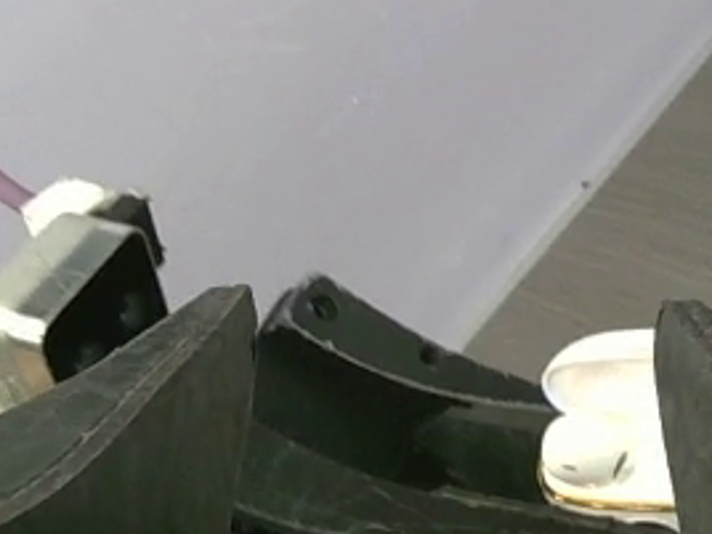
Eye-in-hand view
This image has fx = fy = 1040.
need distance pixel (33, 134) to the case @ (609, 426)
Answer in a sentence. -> distance from pixel (33, 134) to the case @ (609, 426) is roughly 51cm
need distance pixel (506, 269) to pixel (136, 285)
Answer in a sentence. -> distance from pixel (506, 269) to pixel (136, 285) is roughly 64cm
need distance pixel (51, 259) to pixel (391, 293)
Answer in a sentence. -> distance from pixel (51, 259) to pixel (391, 293) is roughly 58cm
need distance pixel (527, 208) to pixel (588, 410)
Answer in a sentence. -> distance from pixel (527, 208) to pixel (588, 410) is roughly 65cm
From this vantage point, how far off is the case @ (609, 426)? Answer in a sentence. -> Looking through the camera, the case @ (609, 426) is about 23cm away.
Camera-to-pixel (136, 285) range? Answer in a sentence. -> The distance from the camera to pixel (136, 285) is 27cm.
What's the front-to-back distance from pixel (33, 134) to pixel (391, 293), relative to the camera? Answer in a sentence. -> From the viewpoint, pixel (391, 293) is farther than pixel (33, 134) by approximately 17cm.
